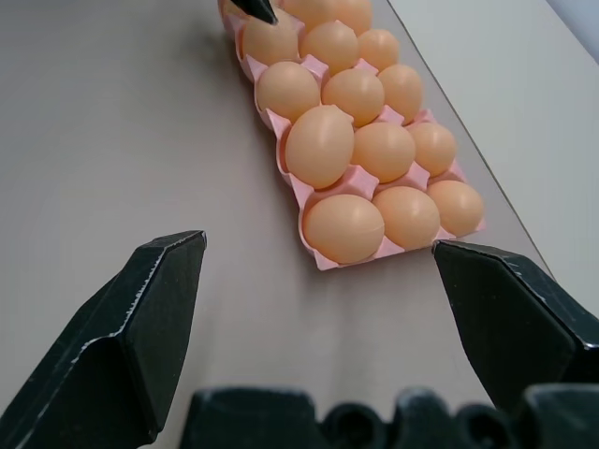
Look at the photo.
1. Give me the direct distance from the carton seen at (324, 262) to the spot at (415, 81).
(1) 0.15 metres
(2) 0.34 metres
(3) 0.23 metres
(4) 0.10 metres
(1)
2. From the camera, how far is the spot at (449, 231)?
(1) 0.47 metres
(2) 0.23 metres
(2)
3. If you measured from the camera, how much farther would the carton seen at (324, 262) be than the spot at (145, 373)?
(1) 0.07 metres
(2) 0.13 metres
(2)
4. If you measured from the camera, would the spot at (415, 81) or the spot at (168, 312) be closer?
(1) the spot at (168, 312)
(2) the spot at (415, 81)
(1)
5. Depth to the spot at (461, 133), please.
(1) 0.33 metres
(2) 0.48 metres
(1)
6. Is the spot at (208, 98) or the spot at (155, 412) the nearer one?
(1) the spot at (155, 412)
(2) the spot at (208, 98)
(1)
